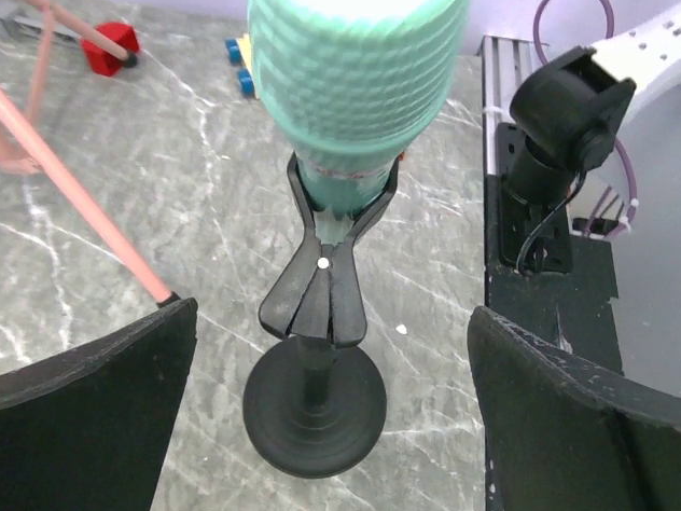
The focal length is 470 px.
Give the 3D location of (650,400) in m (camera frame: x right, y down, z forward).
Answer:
(0.051, 0.024, 0.075)

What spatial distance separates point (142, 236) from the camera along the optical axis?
0.441 m

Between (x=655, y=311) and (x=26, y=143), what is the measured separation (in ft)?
1.725

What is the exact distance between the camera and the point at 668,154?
1.771ft

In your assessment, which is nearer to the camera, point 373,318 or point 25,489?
point 25,489

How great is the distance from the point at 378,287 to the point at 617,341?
8.48 inches

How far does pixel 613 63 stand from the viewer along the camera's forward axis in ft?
1.209

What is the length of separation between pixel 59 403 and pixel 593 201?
529mm

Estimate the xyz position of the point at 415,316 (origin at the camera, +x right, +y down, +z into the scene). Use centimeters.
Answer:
(6.6, 5.4, 41.0)

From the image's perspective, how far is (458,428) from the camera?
358mm

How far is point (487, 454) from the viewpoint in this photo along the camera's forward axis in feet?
1.146

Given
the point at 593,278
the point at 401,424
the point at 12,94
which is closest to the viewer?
the point at 401,424

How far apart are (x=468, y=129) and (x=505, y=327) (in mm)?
475

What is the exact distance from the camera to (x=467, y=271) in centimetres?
43.9

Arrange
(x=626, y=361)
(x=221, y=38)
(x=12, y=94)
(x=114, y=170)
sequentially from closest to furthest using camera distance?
(x=626, y=361)
(x=114, y=170)
(x=12, y=94)
(x=221, y=38)

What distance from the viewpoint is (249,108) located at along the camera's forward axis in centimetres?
54.7

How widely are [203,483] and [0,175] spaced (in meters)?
0.373

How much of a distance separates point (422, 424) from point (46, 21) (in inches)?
19.19

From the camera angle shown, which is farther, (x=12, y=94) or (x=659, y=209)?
(x=12, y=94)

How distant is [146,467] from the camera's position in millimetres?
114

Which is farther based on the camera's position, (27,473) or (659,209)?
(659,209)

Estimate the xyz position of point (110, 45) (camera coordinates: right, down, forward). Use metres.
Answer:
(-0.259, -0.236, 0.527)

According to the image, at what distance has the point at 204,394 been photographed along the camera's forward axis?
0.362m
